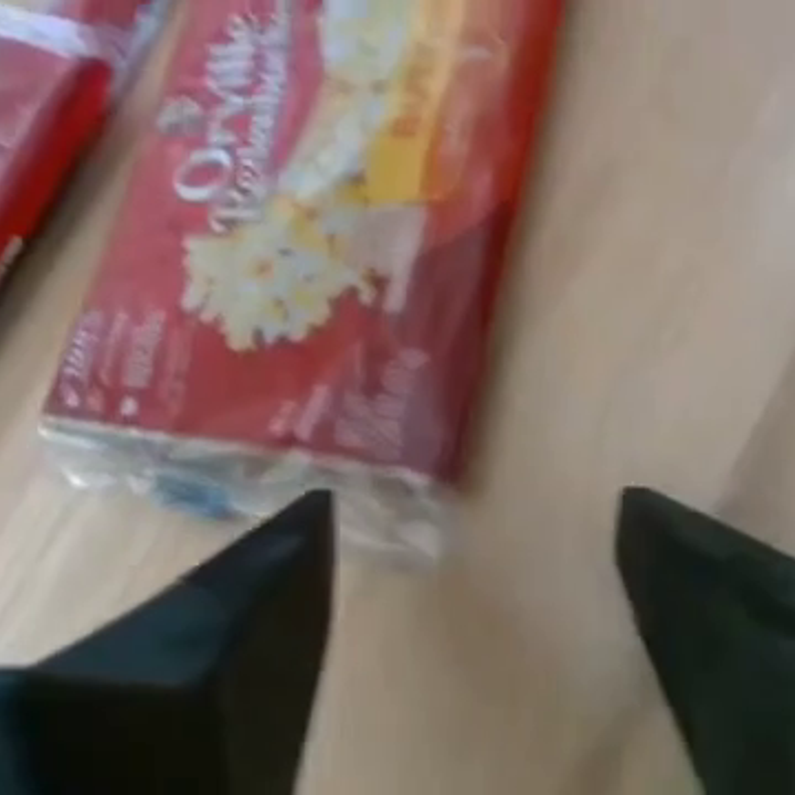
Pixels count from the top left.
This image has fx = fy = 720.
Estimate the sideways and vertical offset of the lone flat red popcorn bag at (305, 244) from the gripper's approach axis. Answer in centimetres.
The sideways and vertical offset from the gripper's axis to the lone flat red popcorn bag at (305, 244) is 3.2 centimetres to the left and 3.7 centimetres up.
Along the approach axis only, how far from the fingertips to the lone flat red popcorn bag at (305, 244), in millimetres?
Still 47 millimetres.
